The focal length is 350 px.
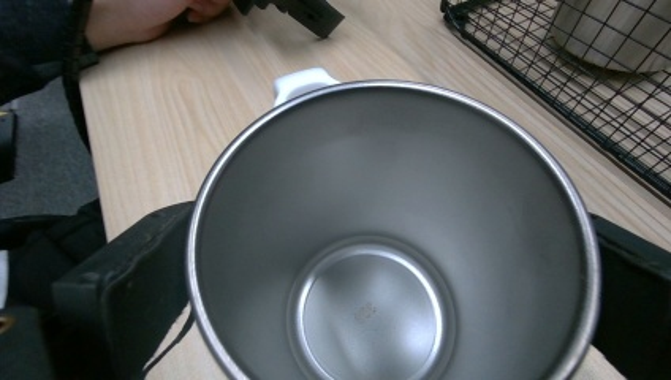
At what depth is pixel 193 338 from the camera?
16.2cm

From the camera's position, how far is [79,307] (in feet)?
0.167

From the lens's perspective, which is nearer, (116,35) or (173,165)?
(173,165)

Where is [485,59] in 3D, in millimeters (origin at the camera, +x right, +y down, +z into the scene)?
(113, -98, 257)

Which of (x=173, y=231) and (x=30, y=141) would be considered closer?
(x=173, y=231)

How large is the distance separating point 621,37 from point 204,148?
0.886ft

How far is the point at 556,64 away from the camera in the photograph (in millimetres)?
247

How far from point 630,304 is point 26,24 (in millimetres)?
362

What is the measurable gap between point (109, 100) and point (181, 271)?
247 millimetres

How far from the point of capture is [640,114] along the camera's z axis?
217mm

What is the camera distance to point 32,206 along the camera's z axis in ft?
3.008

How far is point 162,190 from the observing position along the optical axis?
21.0 centimetres

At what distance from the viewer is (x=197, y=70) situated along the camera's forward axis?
0.893ft

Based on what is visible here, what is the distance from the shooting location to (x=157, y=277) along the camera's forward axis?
0.063 m

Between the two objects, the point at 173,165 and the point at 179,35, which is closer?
the point at 173,165

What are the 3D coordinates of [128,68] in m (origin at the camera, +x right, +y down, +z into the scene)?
(-0.168, -0.099, 0.279)

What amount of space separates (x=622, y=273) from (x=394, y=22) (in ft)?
0.914

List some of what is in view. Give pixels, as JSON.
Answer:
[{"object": "steel mug", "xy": [386, 238]}]
